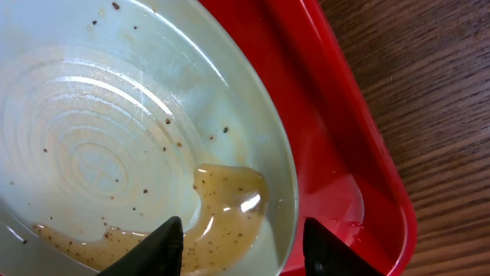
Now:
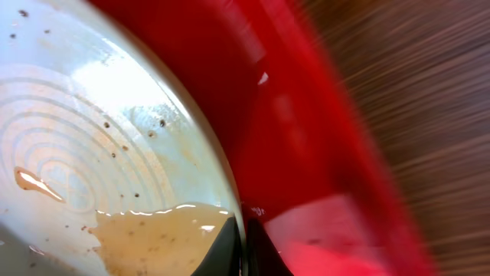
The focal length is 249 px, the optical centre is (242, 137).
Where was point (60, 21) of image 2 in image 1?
out of view
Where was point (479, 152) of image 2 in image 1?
[431, 71]
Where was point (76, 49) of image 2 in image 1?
out of view
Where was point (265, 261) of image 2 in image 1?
on the gripper
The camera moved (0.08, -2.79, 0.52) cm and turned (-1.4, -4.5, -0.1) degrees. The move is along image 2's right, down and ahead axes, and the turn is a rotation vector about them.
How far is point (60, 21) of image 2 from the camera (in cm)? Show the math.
Match in image 1: out of view, so can't triangulate
Depth by eye ≈ 8.2 cm
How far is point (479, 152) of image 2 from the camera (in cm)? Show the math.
Match in image 1: (431, 71)
Lens distortion: small
Corrected for the turn = (431, 71) rotated by (1.4, 4.5, 0.1) degrees = (466, 60)
Parallax in y = 60 - 152 = -92 px
Pixels from centre = 60 - 137 = -77 px
Depth = (focal length × move down - pixels from centre × move ahead) / parallax = (249 × (-2.79) - (-77) × 0.52) / (-92) = (-694.71 - (-40.04)) / (-92) = -654.67 / (-92) = 7.1 cm
